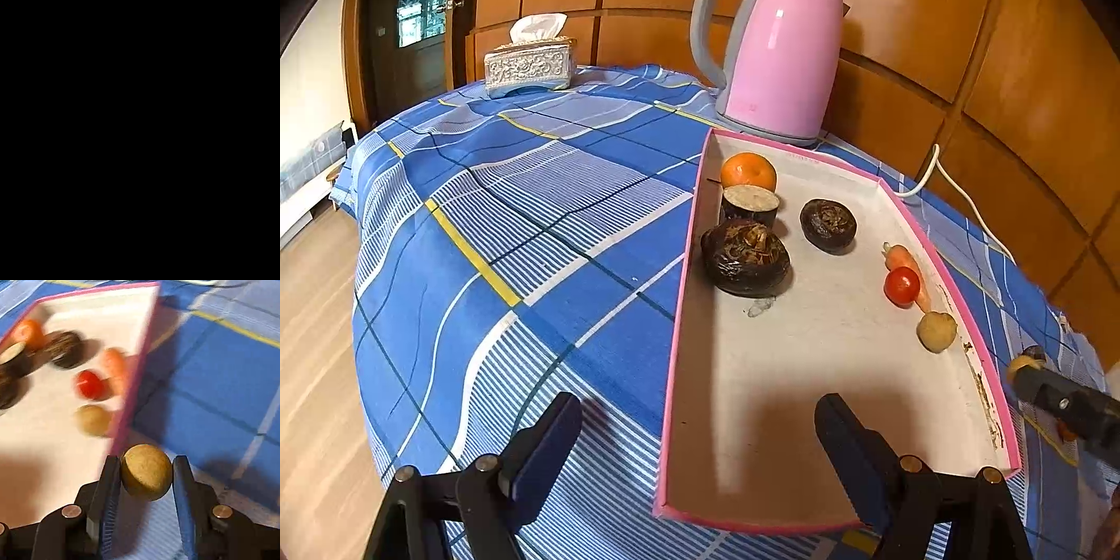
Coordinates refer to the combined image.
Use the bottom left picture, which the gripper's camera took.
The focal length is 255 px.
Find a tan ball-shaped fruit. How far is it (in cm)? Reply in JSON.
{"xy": [145, 472], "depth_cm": 10.9}
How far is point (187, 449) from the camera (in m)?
0.18
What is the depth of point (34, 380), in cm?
25.6
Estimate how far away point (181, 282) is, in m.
0.34
